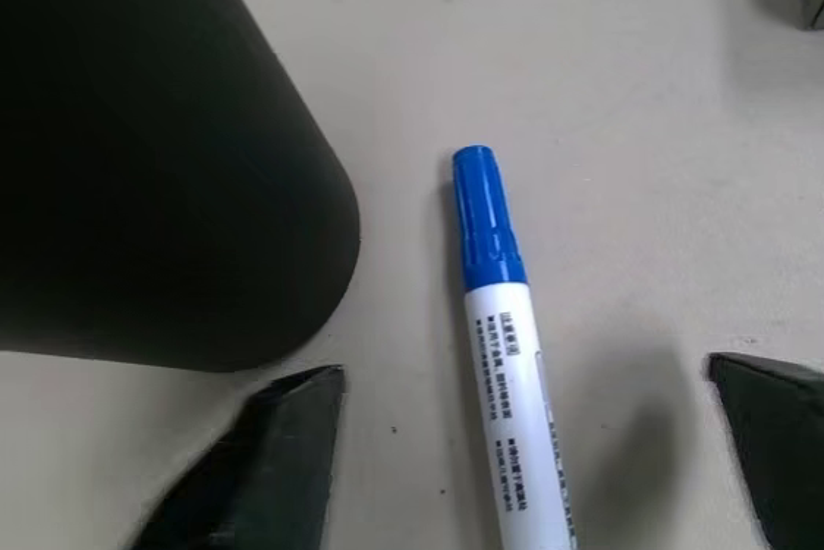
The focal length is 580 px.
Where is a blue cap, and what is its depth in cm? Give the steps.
Location: (488, 223)
Endpoints: (458, 220), (508, 212)
Span in pixels = sqrt((508 - 458)^2 + (220 - 212)^2) = 51 px
Real span: about 1.1 cm
Distance = focal length * real span / span in pixels = 580 * 1.1 / 51 = 12.5 cm
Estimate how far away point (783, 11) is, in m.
0.14
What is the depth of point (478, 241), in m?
0.12
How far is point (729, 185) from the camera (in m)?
0.12
